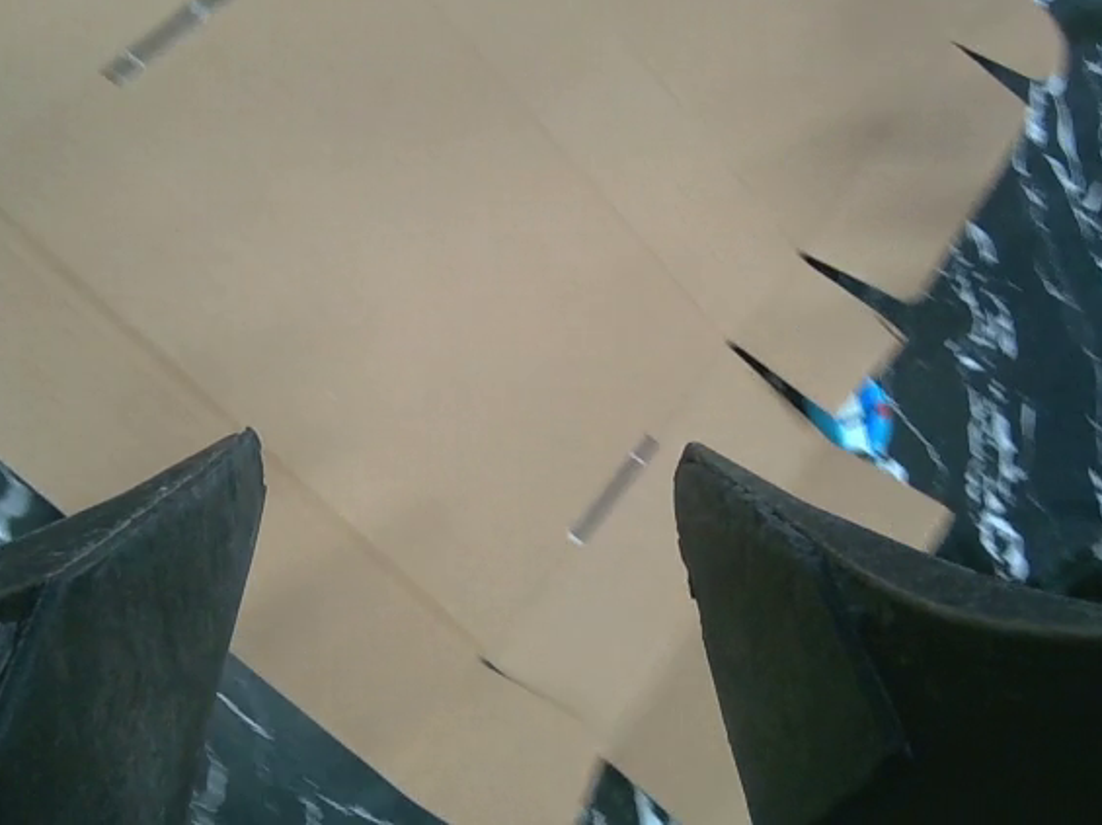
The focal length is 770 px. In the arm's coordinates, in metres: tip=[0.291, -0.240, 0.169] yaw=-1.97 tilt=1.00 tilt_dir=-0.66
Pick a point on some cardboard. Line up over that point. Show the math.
Cardboard: at (441, 215)
Going straight down, the gripper lands at: (321, 442)
Gap right in the picture ≈ 0.047 m
Gap up in the picture ≈ 0.092 m
Picture right, in the arm's axes = (cos(yaw), sin(yaw)) = (cos(-1.97), sin(-1.97)) = (-0.389, -0.921)
Picture up, in the arm's axes = (-sin(yaw), cos(yaw)) = (0.921, -0.389)
Move = gap right × picture right + gap up × picture up = 0.047 × (-0.389, -0.921) + 0.092 × (0.921, -0.389) = (0.066, -0.079) m
Target = tip + move = (0.291, -0.240) + (0.066, -0.079) = (0.357, -0.319) m
Length of the move = √(0.066² + (-0.079)²) = 0.103 m
Lined up before the move (within 0.02 m)? 0.103 ≥ 0.02, so no
